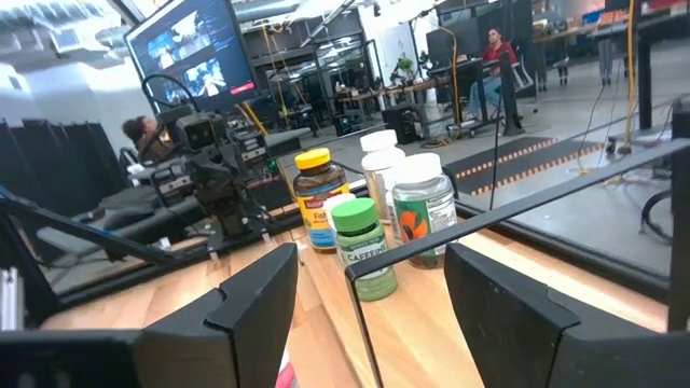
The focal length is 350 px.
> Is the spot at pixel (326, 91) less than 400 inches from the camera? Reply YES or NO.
YES
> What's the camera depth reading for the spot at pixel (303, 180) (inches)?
In this image, the depth of the spot at pixel (303, 180) is roughly 18.5 inches.
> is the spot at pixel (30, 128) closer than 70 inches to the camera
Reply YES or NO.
NO
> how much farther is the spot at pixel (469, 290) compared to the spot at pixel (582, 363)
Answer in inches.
The additional distance from the camera to the spot at pixel (469, 290), beyond the spot at pixel (582, 363), is 1.4 inches.
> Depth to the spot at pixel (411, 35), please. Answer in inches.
The spot at pixel (411, 35) is at a depth of 171.0 inches.
